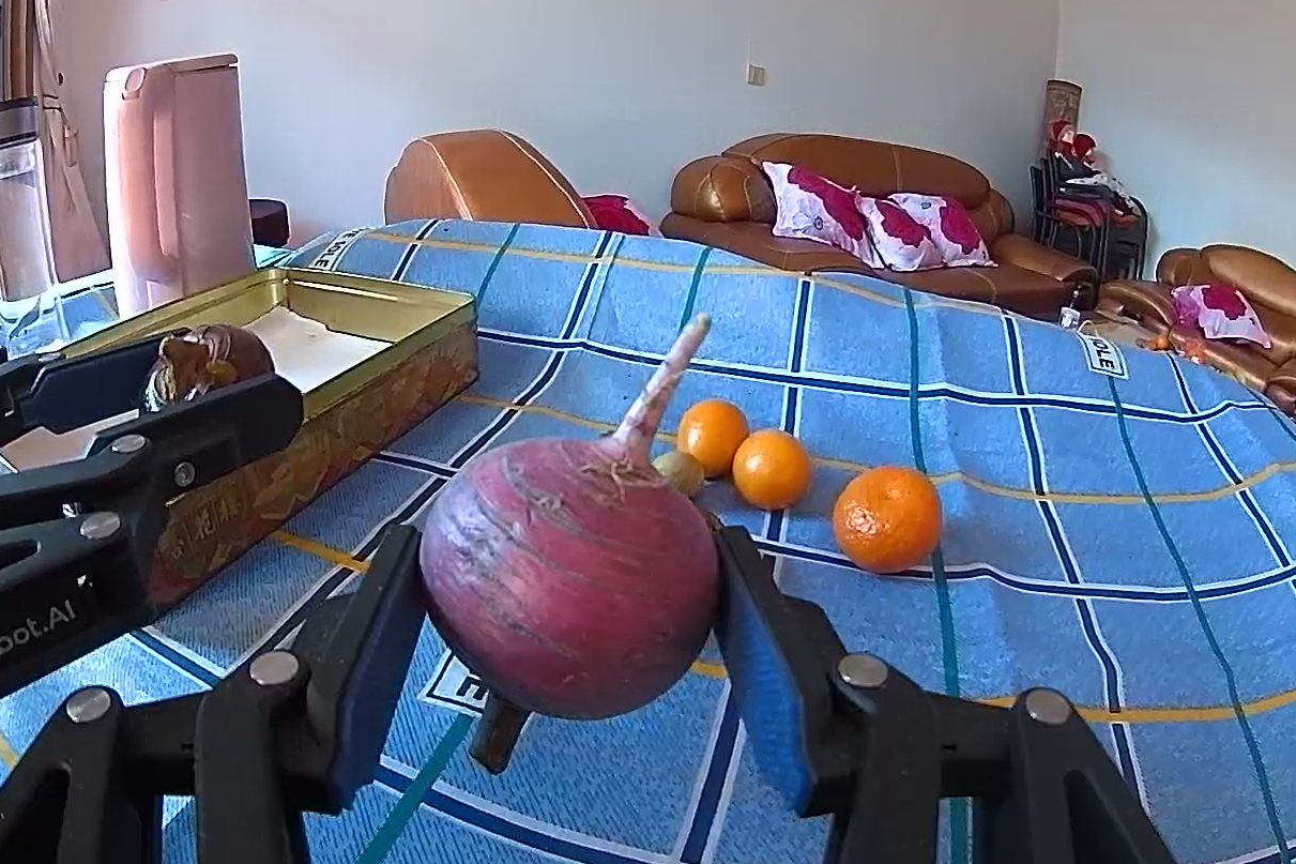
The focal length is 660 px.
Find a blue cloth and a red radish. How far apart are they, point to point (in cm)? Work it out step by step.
Blue cloth: pixel (1092, 599), depth ≈ 21.3 cm
Red radish: pixel (569, 577), depth ≈ 9.0 cm
Gap across the image ≈ 25.2 cm
Depth gap = 21.3 - 9.0 = 12.3 cm
Distance = sqrt(gap across the image^2 + depth gap^2) = sqrt(25.2^2 + 12.3^2) = 28.0 cm
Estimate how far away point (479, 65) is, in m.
2.405
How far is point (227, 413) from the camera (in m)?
0.131
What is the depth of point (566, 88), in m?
2.535
